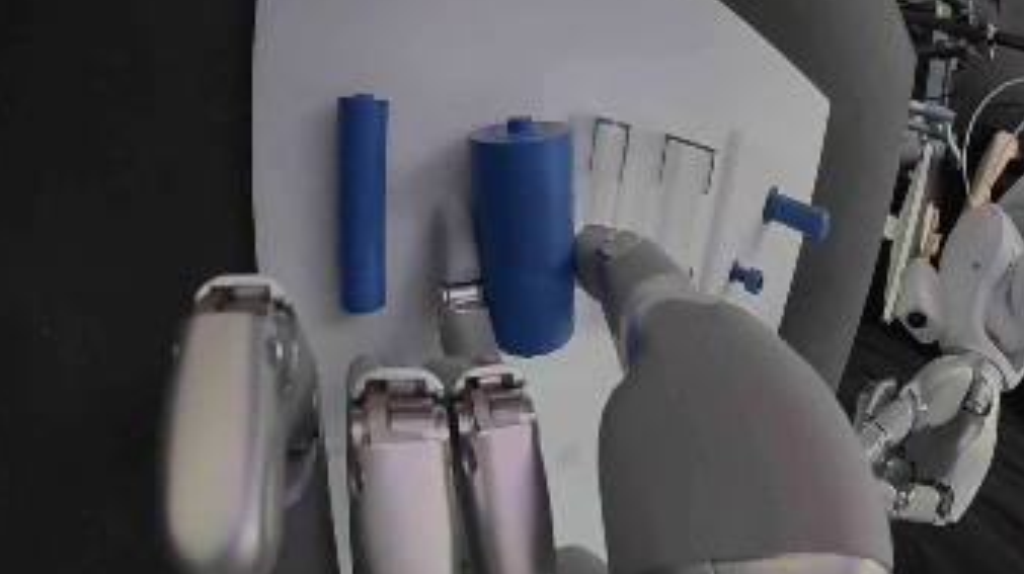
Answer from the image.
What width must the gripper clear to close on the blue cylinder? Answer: approx. 3.1 cm
